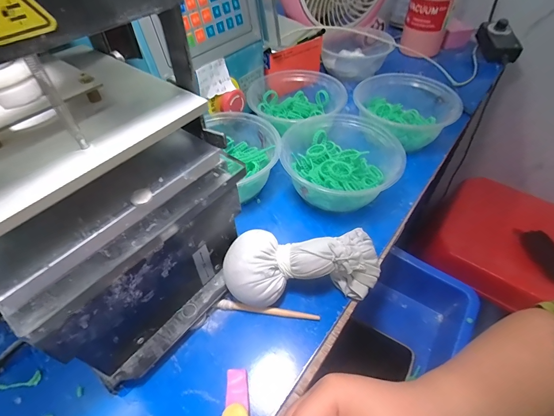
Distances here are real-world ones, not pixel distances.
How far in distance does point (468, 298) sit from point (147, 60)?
0.447 metres

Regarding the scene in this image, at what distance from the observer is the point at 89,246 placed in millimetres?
157

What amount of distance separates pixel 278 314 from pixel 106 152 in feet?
0.648

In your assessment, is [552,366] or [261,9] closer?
[552,366]

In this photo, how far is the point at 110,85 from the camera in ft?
0.635

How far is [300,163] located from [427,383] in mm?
246

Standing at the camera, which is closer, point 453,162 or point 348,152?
point 348,152

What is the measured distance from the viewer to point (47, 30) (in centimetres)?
11.4

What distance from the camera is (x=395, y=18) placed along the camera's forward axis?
0.695 m

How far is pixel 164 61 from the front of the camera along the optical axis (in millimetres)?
328

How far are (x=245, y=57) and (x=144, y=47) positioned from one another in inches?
5.62

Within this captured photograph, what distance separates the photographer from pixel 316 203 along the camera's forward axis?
0.346 m

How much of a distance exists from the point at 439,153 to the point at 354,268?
25.1 cm

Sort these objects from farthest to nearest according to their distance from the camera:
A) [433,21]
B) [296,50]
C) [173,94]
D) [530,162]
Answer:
[530,162] → [433,21] → [296,50] → [173,94]

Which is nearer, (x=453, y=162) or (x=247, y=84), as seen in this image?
(x=247, y=84)

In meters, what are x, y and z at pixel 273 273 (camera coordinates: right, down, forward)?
(-0.003, 0.058, 0.271)

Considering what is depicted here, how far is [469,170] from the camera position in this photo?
2.815 feet

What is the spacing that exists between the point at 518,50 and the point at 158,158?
67.8 cm

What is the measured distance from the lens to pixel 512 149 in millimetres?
717

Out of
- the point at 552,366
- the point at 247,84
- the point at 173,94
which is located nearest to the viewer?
the point at 173,94

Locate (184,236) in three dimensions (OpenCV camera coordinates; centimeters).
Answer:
(-6.7, 2.1, 22.4)

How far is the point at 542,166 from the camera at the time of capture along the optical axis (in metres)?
0.749

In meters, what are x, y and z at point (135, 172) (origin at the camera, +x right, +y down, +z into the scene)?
(-0.087, -0.022, 0.189)
